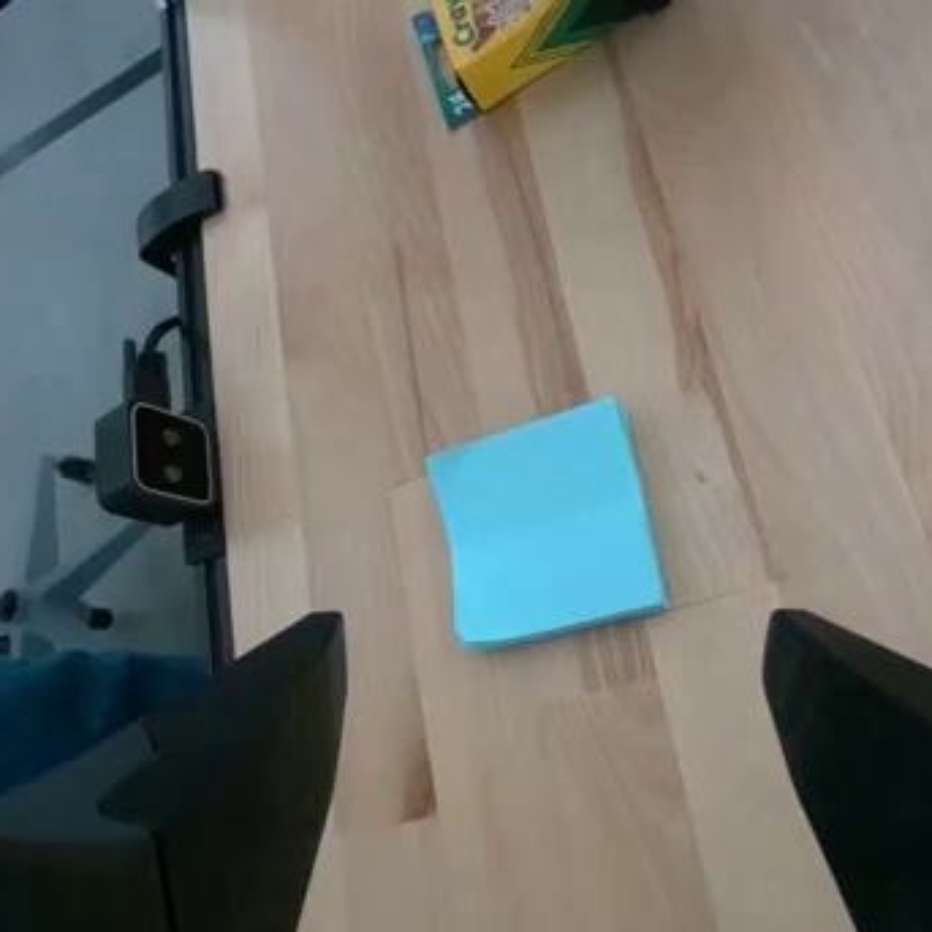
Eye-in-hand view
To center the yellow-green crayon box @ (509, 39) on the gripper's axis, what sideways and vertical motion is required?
right 0.005 meters; up 0.103 meters
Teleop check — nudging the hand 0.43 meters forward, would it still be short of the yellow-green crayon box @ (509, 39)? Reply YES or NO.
NO
